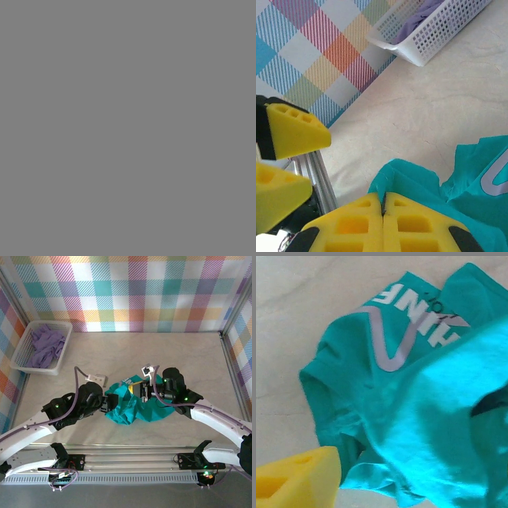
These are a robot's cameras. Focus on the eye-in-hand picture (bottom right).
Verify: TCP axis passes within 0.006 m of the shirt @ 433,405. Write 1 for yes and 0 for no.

0

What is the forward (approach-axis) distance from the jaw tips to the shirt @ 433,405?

0.053 m

